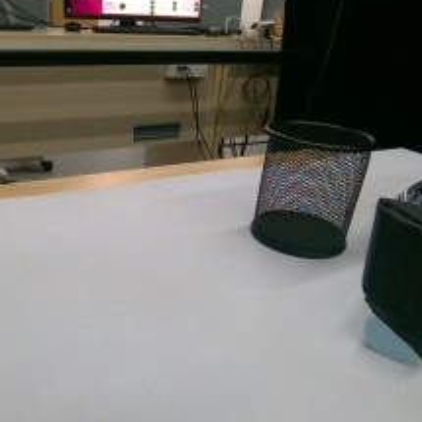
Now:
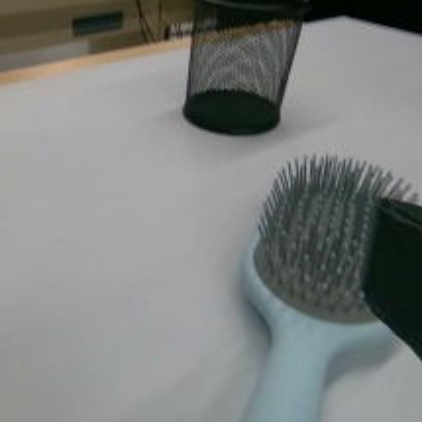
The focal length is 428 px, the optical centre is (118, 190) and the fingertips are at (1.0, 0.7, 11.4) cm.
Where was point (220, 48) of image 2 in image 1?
[290, 175]
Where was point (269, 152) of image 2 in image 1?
[337, 276]
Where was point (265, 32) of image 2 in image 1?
[334, 166]
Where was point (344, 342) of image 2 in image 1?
out of view
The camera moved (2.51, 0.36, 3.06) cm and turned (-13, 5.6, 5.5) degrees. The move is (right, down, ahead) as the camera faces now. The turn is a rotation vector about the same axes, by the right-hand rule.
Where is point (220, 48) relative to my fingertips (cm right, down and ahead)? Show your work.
Match in image 1: (290, 175)
Lens distortion: small
Without the rotation = (290, 175) rotated by (13, -5.6, -5.5) degrees = (242, 63)
Parallax in x = 242 − 220 = 22 px
Pixels from centre = 242 − 118 = 124 px
Depth = (focal length × move right − pixels from centre × move ahead) ÷ parallax = (428 × 2.51 − 124 × 3.06) ÷ 22 = (1074.28 − 379.44) ÷ 22 = 694.84 ÷ 22 = 31.6 cm
Right of the camera = (x − centre x) × depth ÷ focal length = (220 − 118) × 31.6 ÷ 428 = 7.5 cm
Down from the camera = (y − centre y) × depth ÷ focal length = (48 − 190) × 31.6 ÷ 428 = -10.5 cm
From the fingertips = (right, down, depth) − fingertips = (7.5, -10.5, 31.6) − (1.0, 0.7, 11.4) = (6.5, -11.2, 20.2) cm
Between the fingers? no
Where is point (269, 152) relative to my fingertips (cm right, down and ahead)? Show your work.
Match in image 1: (337, 276)
Lens distortion: small
Without the rotation = (337, 276) rotated by (13, -5.6, -5.5) degrees = (286, 158)
Parallax in x = 286 − 269 = 17 px
Pixels from centre = 286 − 118 = 168 px
Depth = (focal length × move right − pixels from centre × move ahead) ÷ parallax = (428 × 2.51 − 168 × 3.06) ÷ 17 = (1074.28 − 514.08) ÷ 17 = 560.2 ÷ 17 = 33.0 cm
Right of the camera = (x − centre x) × depth ÷ focal length = (269 − 118) × 33.0 ÷ 428 = 11.6 cm
Down from the camera = (y − centre y) × depth ÷ focal length = (152 − 190) × 33.0 ÷ 428 = -2.9 cm
From the fingertips = (right, down, depth) − fingertips = (11.6, -2.9, 33.0) − (1.0, 0.7, 11.4) = (10.6, -3.6, 21.6) cm
Between the fingers? no
